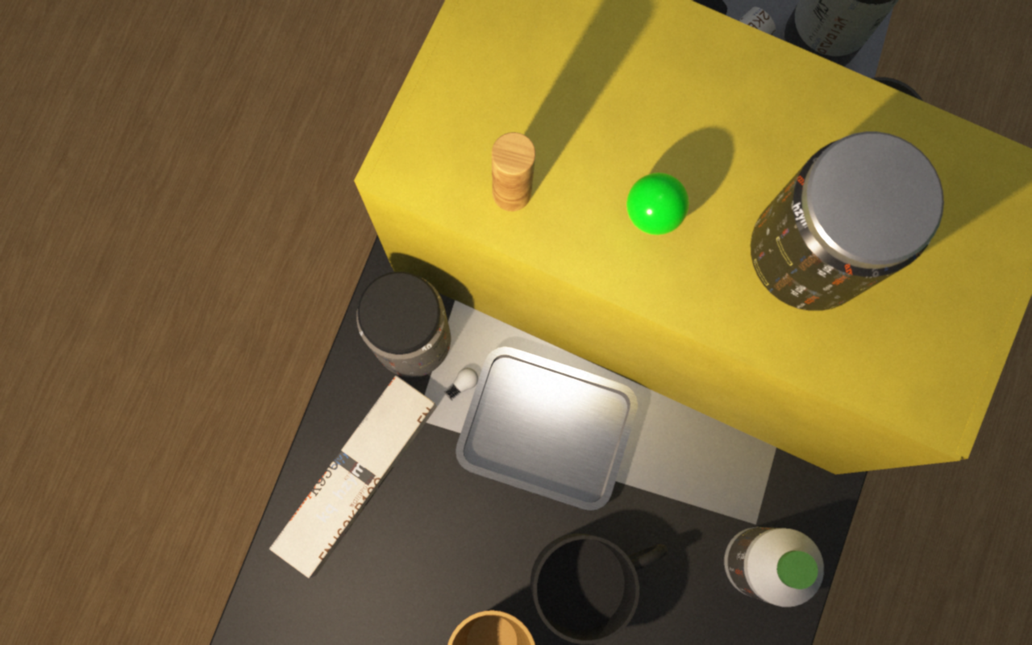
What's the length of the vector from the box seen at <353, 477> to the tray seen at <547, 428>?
18.5 cm.

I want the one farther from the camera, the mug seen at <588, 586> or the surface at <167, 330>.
The surface at <167, 330>.

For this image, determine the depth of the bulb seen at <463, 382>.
103.6 cm.

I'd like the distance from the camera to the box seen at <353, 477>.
99.9 cm.

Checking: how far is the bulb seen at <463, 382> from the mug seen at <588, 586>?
21.9 cm.

